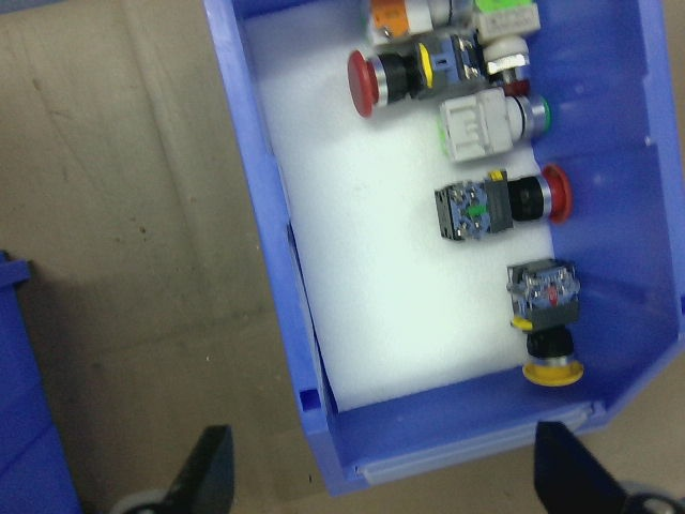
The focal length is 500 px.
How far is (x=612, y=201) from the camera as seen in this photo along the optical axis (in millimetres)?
277

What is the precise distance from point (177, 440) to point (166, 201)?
17.4 centimetres

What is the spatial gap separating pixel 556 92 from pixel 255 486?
34.4 cm

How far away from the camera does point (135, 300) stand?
344 millimetres

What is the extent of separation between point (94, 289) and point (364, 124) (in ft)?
0.71

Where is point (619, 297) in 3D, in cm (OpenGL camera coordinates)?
(16.1, -2.4, -29.2)

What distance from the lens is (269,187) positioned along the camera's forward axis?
0.750ft

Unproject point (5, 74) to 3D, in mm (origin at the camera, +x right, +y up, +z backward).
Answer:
(-218, 116, -315)

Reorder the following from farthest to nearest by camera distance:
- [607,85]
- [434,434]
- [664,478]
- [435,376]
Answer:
[664,478] → [435,376] → [434,434] → [607,85]

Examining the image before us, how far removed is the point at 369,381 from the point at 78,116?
0.870 feet

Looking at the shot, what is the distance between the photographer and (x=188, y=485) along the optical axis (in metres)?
0.11

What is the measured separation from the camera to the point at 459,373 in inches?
14.26

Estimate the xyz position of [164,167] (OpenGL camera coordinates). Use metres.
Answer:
(-0.123, 0.060, -0.333)

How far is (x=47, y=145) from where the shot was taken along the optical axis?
32.4cm

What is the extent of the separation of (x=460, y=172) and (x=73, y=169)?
0.26m

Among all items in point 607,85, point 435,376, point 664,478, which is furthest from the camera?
point 664,478

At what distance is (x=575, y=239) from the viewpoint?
1.054ft

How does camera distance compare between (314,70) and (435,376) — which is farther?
(435,376)

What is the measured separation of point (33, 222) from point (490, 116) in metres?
0.30

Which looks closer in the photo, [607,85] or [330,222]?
[607,85]

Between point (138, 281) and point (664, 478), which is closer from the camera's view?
point (138, 281)

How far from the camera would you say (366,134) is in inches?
12.99

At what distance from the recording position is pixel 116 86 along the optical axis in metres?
0.32
